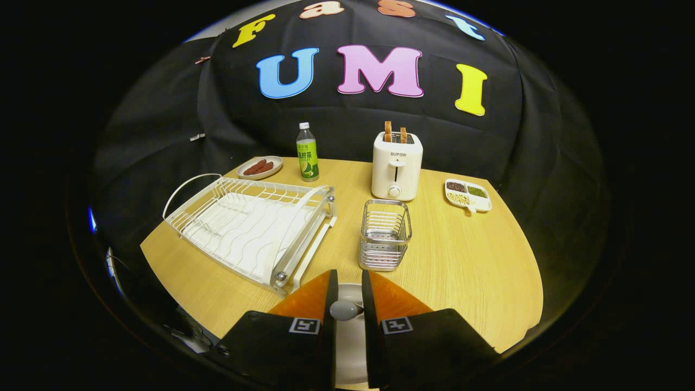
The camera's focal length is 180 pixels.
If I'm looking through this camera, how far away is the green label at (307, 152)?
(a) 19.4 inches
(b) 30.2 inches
a
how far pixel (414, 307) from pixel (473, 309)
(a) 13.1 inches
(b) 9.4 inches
b
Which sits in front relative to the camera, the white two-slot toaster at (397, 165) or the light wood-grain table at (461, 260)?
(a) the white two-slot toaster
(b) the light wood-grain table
b
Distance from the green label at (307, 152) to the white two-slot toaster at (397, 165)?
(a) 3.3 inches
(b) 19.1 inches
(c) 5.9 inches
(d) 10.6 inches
d
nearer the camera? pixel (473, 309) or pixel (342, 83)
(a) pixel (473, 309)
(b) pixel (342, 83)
a
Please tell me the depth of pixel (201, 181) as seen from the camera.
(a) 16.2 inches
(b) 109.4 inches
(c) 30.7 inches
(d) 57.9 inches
c
